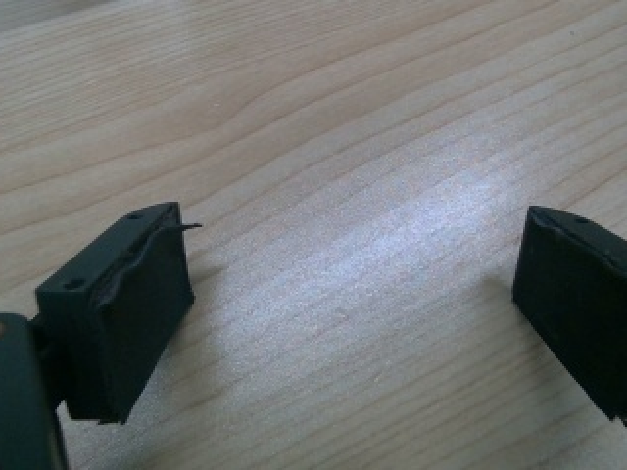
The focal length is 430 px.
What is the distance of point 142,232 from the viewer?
0.261ft

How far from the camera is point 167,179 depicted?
0.118 metres

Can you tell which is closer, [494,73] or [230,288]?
[230,288]

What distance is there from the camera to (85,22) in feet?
0.470

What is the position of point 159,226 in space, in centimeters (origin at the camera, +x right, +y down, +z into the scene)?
(-3.0, -0.2, 8.4)

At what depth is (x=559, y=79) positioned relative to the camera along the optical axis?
13.3 centimetres

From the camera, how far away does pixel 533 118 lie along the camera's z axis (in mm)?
126

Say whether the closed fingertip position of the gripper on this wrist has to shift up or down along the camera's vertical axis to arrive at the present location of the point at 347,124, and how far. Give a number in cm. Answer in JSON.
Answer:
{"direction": "up", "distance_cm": 3.5}

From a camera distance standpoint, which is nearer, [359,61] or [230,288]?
[230,288]

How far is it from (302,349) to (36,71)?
0.120 metres

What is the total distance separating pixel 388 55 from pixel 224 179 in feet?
0.222

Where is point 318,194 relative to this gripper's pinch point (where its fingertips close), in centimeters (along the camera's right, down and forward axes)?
(-1.2, -1.3, 0.5)

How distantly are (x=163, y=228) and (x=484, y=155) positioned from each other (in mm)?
90

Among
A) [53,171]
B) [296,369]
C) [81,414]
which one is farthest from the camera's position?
[53,171]

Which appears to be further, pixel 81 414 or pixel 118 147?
pixel 118 147

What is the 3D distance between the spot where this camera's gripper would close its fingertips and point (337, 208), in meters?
0.012

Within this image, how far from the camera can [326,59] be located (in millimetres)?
136

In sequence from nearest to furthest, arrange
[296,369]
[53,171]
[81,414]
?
[81,414] → [296,369] → [53,171]

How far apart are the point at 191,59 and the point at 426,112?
0.076 metres

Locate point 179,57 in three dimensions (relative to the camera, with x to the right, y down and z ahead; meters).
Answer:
(-0.043, -0.057, 0.136)

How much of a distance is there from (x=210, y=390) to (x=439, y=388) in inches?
2.03

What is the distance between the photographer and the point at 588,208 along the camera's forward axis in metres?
0.114

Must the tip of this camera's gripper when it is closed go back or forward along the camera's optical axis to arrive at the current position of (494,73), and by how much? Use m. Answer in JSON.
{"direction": "forward", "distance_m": 0.023}

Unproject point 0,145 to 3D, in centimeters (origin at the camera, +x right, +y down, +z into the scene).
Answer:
(-8.9, -2.5, 12.3)

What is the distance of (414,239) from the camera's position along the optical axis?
110 mm

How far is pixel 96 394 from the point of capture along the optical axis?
67 mm
